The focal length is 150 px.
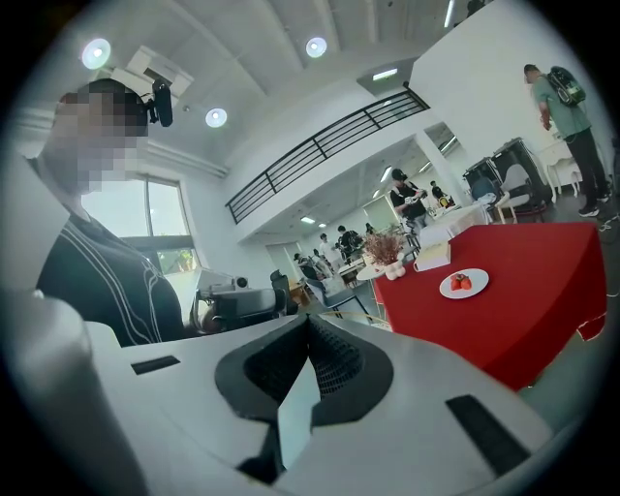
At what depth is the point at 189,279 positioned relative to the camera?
2.525 meters

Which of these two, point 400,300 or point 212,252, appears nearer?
point 400,300

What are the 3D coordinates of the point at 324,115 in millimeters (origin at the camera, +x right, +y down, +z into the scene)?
(331, -3385, 3083)

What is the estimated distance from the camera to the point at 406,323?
1.108ft

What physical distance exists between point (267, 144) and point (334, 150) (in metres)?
1.915

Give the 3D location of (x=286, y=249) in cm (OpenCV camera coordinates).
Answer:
(-108.1, 18.4, 623.9)

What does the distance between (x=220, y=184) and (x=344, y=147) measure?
12.809 feet

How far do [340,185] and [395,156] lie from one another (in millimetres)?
2006

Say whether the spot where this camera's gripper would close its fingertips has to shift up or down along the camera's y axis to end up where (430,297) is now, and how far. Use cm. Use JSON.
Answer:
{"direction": "down", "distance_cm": 11.3}

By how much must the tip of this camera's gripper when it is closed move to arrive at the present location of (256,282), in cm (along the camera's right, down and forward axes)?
(-149.5, 96.3, 367.9)

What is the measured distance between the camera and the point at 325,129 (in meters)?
3.088

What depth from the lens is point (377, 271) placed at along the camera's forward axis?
1159mm

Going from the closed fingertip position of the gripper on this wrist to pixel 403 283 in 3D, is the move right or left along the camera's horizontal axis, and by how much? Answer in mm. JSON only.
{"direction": "right", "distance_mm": 407}

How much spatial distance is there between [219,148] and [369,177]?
201.04 inches

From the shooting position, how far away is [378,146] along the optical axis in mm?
2691

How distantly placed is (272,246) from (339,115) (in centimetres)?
470.4

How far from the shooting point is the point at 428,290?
41.3 cm

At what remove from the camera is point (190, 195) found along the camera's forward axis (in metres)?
2.960

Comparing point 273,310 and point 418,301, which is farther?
point 418,301

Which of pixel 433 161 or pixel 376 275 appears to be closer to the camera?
pixel 376 275

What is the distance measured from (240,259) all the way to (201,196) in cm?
203.6

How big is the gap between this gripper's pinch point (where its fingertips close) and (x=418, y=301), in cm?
47.2

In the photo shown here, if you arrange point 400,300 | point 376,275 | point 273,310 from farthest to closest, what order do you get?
point 376,275, point 400,300, point 273,310

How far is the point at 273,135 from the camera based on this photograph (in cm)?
348.2

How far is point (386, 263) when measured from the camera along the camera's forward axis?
64.5cm

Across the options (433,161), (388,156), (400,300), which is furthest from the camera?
(388,156)

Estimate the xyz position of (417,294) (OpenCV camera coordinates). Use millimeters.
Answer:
(373, 173, 438)
